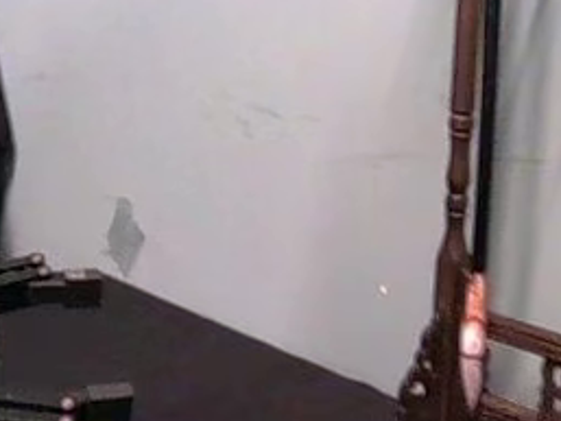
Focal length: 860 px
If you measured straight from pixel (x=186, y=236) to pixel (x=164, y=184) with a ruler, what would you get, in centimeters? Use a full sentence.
The real-world distance between pixel (x=186, y=236) and pixel (x=164, y=184) is approximately 5.1 centimeters.
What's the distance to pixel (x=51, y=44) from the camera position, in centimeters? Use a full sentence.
The estimated depth of pixel (x=51, y=44) from the camera is 86.3 centimeters.
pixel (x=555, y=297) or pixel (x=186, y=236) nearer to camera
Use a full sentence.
Checking pixel (x=555, y=297) against pixel (x=186, y=236), the one with less depth is pixel (x=555, y=297).
